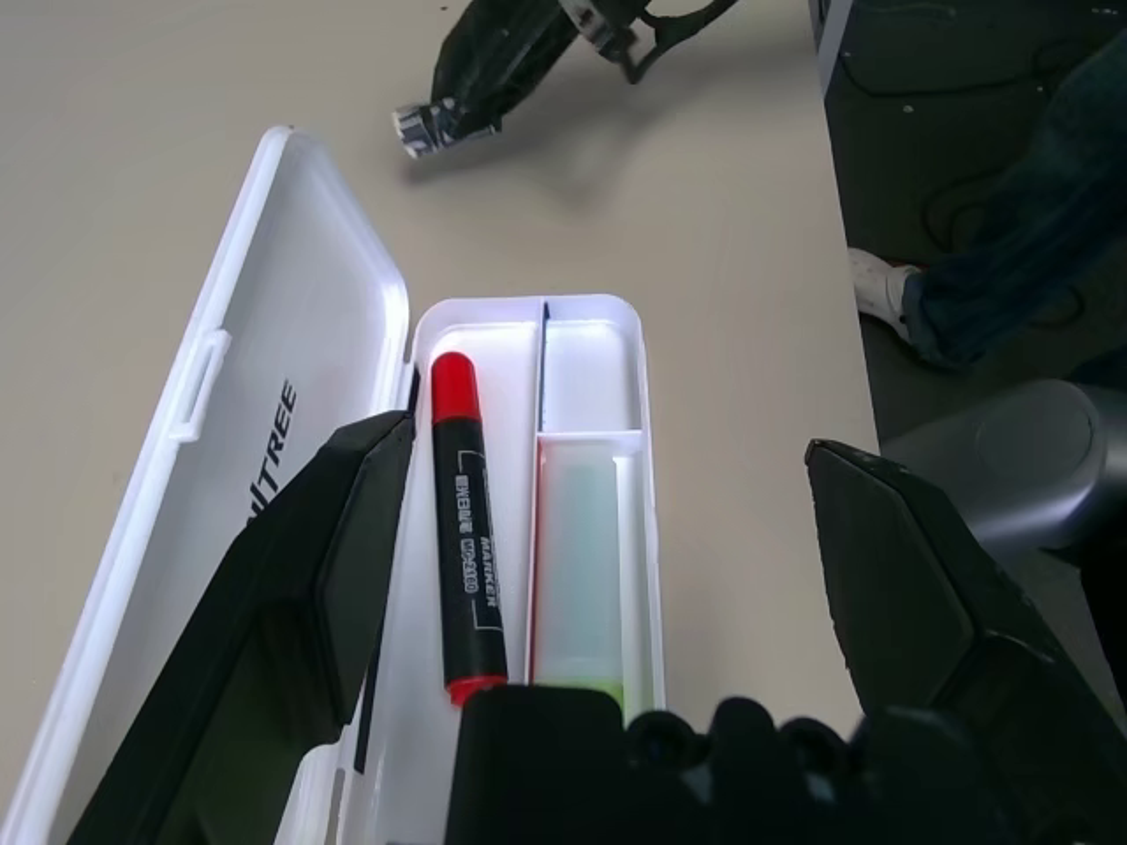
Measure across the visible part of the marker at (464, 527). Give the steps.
Physical size ≈ 1.6 cm
Edges: (439, 529), (490, 526)
Size in the image = √((490 − 439)² + (529 − 526)²) = 51 px
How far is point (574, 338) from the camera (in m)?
0.27
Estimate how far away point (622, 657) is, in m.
0.20
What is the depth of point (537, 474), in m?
0.24
